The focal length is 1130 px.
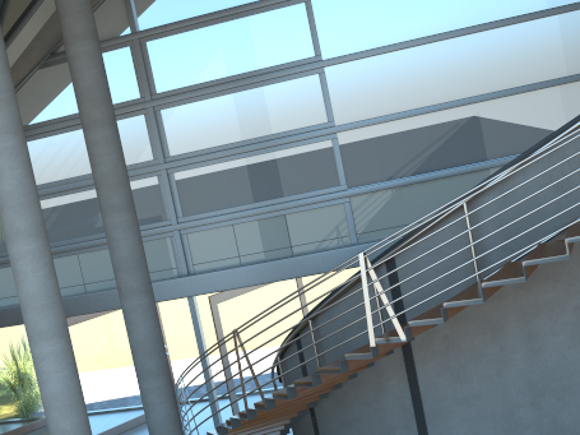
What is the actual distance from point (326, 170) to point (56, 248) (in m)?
4.20

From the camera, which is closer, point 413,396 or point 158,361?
point 413,396

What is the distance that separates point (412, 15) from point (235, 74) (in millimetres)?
2481

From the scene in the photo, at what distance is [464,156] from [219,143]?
3325 mm

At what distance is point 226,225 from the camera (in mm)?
15974

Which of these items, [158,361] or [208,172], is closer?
[158,361]

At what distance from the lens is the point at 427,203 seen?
613 inches

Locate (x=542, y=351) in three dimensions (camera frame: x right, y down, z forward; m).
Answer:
(2.24, 1.20, 10.34)

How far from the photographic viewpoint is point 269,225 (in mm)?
15880

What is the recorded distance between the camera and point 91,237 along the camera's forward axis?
16.5 m

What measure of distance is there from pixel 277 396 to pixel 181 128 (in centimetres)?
625

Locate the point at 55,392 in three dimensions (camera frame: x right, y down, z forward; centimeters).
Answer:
(-209, 156, 988)

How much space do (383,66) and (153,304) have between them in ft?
16.9

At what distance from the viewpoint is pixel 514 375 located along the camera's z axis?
10.5 meters

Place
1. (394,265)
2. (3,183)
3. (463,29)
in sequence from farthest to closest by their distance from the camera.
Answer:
1. (463,29)
2. (394,265)
3. (3,183)

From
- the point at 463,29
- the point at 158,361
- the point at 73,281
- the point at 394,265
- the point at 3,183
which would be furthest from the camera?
the point at 73,281

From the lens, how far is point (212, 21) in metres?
15.7

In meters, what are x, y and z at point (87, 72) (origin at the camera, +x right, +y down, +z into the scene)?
(-2.15, -1.54, 11.96)

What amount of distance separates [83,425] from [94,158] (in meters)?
3.25

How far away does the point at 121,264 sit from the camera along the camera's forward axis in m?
12.1

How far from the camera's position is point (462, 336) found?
10.7 meters

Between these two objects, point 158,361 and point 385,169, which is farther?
point 385,169

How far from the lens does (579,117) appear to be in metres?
9.97
